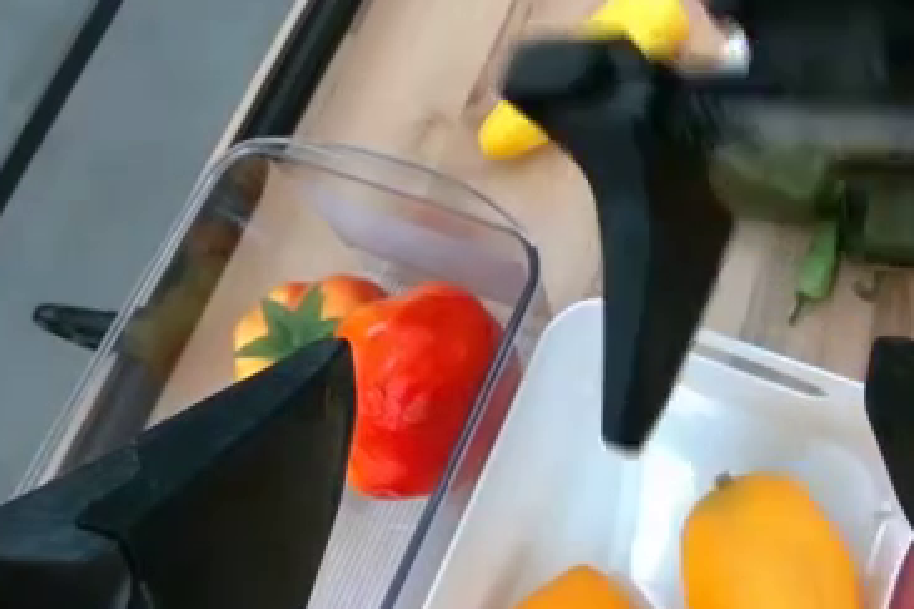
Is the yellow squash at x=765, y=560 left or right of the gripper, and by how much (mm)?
right 67 millimetres
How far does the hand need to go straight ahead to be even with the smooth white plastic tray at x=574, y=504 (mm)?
187 millimetres
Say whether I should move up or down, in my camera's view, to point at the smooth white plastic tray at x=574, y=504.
down
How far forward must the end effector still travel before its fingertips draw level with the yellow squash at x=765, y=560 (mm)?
125 millimetres
